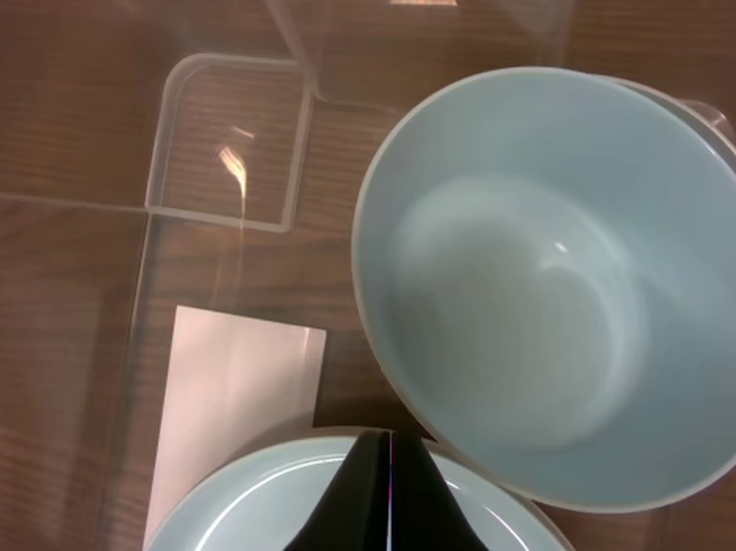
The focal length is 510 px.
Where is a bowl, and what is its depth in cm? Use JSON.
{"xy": [570, 285], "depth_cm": 17.3}
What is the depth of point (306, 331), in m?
0.226
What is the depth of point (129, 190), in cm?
25.0
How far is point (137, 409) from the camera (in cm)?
24.4
